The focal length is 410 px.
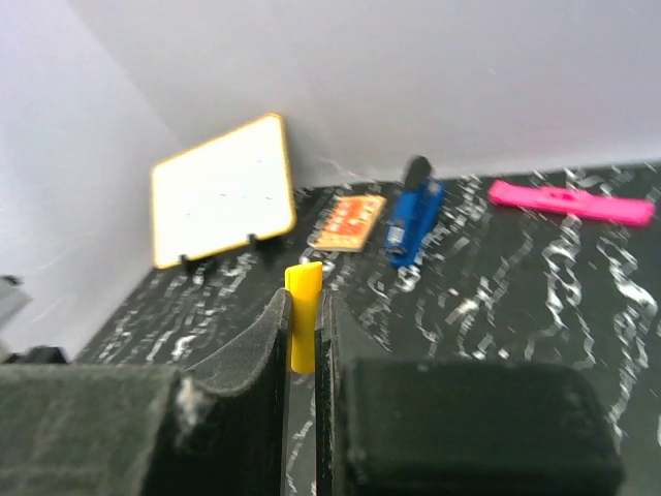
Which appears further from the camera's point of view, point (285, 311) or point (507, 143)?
point (507, 143)

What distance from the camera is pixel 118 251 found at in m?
0.79

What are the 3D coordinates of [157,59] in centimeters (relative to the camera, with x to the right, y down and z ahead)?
(-31.0, -34.3, 71.7)

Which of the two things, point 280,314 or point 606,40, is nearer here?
point 280,314

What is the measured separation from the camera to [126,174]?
2.610 feet

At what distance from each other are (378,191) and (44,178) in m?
0.57

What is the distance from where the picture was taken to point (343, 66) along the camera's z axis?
1.814ft

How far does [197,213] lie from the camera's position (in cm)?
71.6

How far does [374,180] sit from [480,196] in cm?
19.4

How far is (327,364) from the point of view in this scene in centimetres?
8.3

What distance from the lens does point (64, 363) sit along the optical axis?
264mm

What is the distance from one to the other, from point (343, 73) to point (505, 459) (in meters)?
0.59

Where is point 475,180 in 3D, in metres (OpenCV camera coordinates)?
(0.193, -0.096, 0.543)

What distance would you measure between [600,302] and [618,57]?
0.24 metres

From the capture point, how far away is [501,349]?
365mm

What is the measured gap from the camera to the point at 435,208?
0.53 metres

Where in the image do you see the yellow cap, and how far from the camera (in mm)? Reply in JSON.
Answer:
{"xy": [305, 288], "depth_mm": 143}

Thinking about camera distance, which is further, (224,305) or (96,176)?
(96,176)
